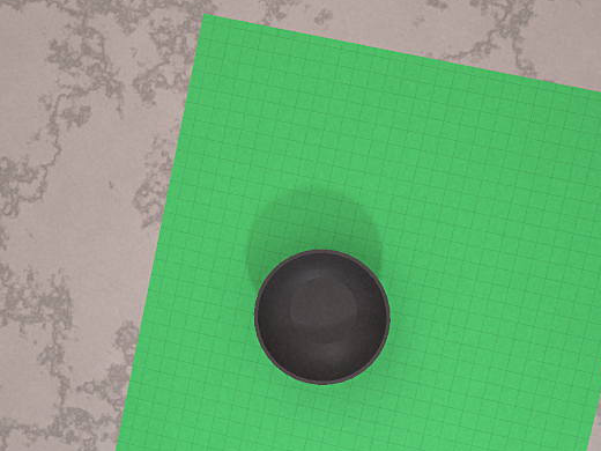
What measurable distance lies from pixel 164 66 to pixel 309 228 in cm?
18.4

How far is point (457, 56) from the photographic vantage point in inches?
17.57

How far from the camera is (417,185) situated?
17.76 inches

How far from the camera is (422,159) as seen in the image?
45.0 centimetres

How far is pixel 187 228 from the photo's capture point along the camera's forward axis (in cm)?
46.9

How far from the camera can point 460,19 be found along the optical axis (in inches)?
17.53

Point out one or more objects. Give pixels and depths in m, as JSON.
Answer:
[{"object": "bowl", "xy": [321, 317], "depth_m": 0.457}]

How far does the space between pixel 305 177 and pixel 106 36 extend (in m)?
0.209

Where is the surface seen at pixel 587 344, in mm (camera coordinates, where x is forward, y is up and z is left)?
(442, -98, -237)

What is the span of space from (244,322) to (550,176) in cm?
28.2

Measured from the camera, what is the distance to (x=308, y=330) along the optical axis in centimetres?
45.8

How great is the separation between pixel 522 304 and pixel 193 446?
30.6 cm

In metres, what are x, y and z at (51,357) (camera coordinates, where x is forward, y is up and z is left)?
(0.483, -0.116, 0.218)

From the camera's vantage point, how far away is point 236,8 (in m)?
0.461

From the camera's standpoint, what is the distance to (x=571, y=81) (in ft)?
1.439
